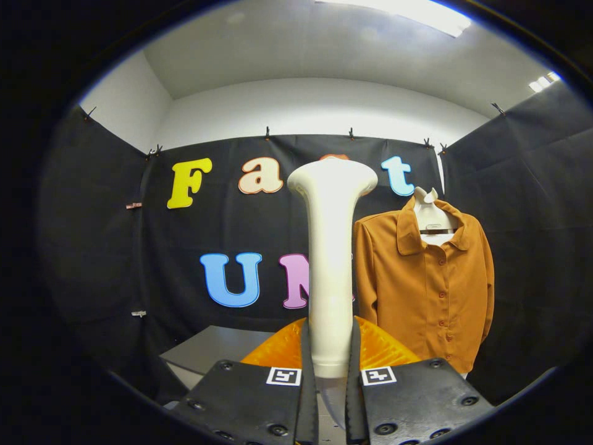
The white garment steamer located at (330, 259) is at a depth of 12.9 centimeters.
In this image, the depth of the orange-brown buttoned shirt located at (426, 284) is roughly 39.7 centimeters.
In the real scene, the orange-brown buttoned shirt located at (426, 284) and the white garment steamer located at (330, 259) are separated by 42.1 centimeters, point to point.
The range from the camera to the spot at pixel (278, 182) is 105.2 centimeters.
